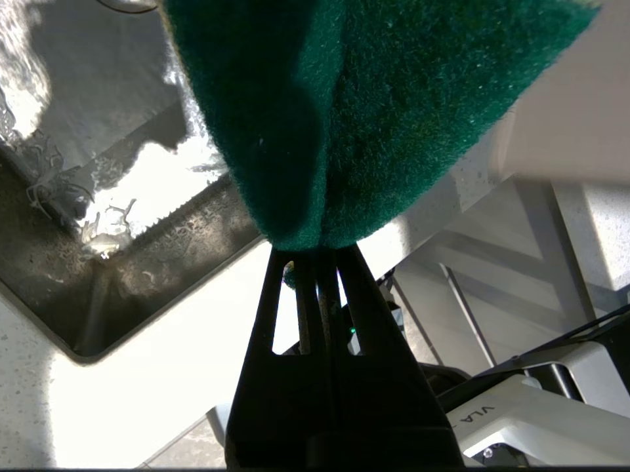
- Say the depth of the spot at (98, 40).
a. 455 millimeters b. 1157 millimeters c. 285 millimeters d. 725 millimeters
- a
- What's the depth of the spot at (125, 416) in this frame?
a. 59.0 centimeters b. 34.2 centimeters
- b
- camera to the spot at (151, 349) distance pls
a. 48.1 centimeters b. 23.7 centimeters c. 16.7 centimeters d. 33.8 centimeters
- d
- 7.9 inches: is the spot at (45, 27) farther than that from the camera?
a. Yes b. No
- a
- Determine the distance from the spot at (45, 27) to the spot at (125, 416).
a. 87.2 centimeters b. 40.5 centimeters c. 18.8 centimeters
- b
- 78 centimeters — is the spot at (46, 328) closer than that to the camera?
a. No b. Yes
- b
